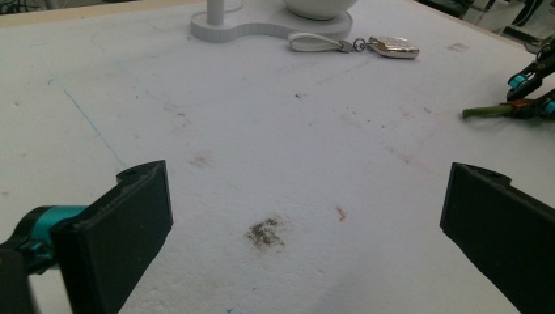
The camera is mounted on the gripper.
Between point x=90, y=58 and point x=9, y=192, the more distant from the lens is point x=90, y=58.
The photo places point x=309, y=85 at a depth of 12 inches.
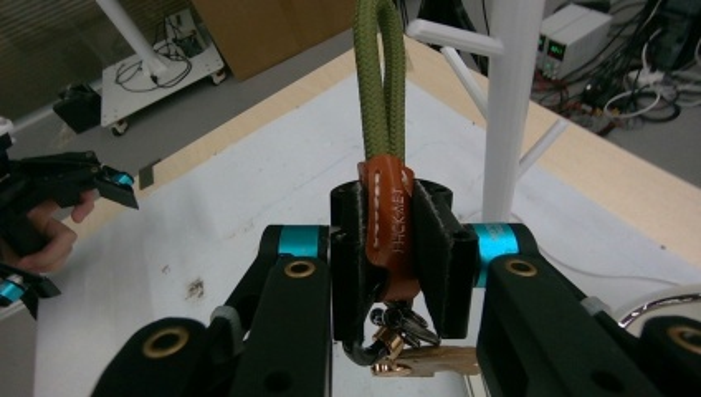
Between point x=103, y=105 and point x=181, y=174, the more distant from the lens is point x=103, y=105.
The photo places point x=228, y=232 at a depth of 15 inches.
